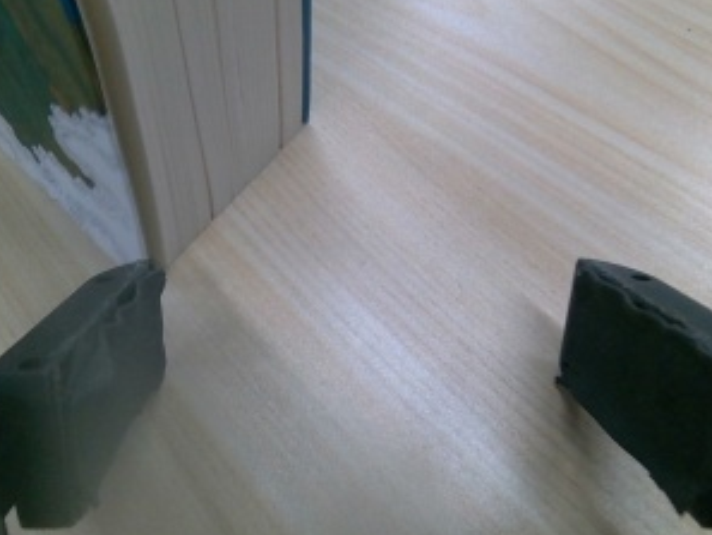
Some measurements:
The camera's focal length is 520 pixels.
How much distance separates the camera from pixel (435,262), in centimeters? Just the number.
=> 11.7
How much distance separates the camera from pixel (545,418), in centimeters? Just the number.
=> 10.3
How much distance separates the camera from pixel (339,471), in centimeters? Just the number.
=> 9.6
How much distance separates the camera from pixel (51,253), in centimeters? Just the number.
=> 11.2
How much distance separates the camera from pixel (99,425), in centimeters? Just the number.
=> 6.8
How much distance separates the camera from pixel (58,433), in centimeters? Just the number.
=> 6.0
